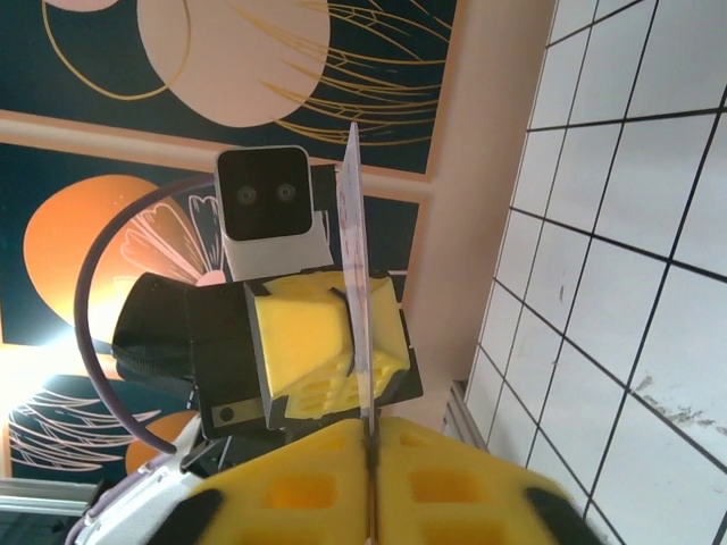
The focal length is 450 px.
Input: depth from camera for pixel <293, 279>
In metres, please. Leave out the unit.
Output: 0.180
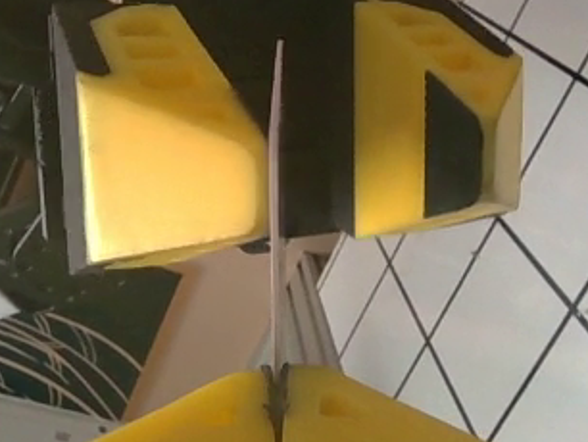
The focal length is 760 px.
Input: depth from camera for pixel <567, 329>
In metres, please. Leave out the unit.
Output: 0.403
